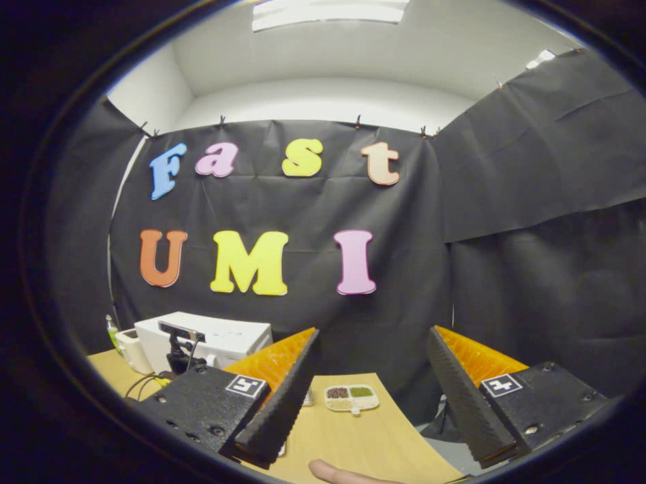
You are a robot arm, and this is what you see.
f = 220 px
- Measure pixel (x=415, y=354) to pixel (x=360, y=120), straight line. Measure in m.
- roughly 1.432 metres
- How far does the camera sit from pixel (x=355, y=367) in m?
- roughly 0.800 metres
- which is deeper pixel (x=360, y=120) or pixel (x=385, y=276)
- pixel (x=360, y=120)
